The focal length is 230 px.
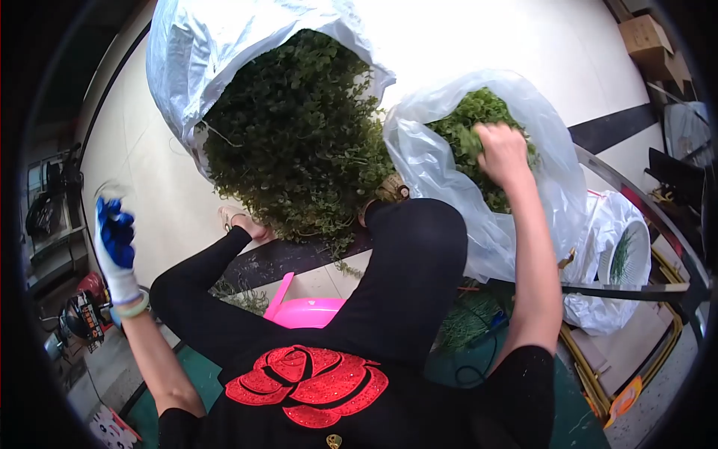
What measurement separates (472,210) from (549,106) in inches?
9.86

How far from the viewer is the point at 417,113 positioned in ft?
1.156

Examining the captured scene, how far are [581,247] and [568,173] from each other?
25.9 centimetres

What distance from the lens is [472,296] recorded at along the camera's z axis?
2.313 ft

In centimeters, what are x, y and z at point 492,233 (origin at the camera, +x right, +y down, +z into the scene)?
(25.7, 3.0, 43.8)

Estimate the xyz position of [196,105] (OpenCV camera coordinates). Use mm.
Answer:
(-235, -154, 212)

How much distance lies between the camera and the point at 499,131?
318mm

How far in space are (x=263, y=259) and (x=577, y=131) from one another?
1365mm

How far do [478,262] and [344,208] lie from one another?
0.387 meters

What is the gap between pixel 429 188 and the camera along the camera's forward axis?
1.228 ft

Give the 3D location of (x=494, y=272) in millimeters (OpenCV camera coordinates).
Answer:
(269, 115, 440)

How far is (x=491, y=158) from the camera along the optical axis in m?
0.316

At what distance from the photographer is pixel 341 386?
19.4cm

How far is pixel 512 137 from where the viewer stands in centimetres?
30.0

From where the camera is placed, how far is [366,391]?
0.600 feet

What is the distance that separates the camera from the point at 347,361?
23.1cm

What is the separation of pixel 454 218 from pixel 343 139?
0.364 m

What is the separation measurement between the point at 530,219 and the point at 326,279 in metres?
0.659
